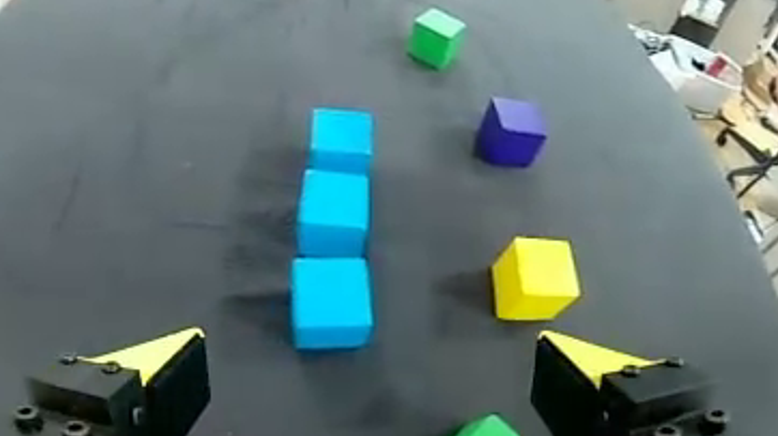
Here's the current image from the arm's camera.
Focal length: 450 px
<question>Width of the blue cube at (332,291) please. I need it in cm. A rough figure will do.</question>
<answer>Approximately 3 cm</answer>
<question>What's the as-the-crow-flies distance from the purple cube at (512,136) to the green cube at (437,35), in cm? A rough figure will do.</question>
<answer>Approximately 10 cm</answer>
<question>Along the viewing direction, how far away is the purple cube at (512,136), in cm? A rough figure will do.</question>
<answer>Approximately 26 cm</answer>
